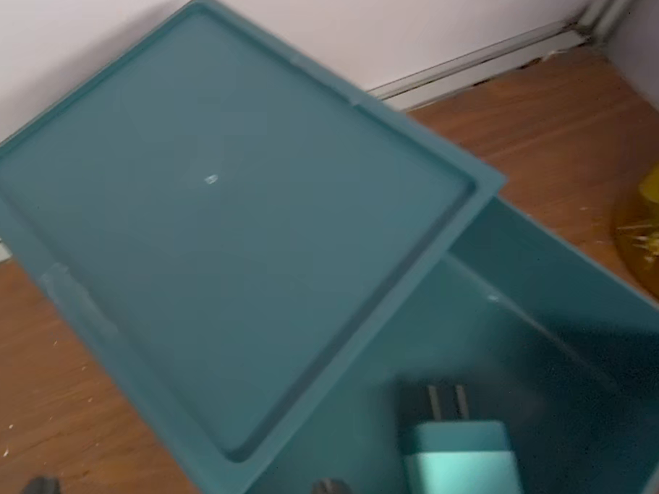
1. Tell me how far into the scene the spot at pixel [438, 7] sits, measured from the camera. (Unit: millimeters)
Approximately 513 millimeters.
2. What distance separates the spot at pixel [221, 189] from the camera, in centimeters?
Approximately 23.1 centimeters.
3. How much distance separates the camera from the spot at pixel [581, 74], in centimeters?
Approximately 61.8 centimeters.
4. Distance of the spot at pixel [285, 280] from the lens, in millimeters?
Approximately 217 millimeters.
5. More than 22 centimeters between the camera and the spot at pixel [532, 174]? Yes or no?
Yes.
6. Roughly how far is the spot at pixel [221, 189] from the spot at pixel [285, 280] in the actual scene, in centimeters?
Approximately 5.3 centimeters.
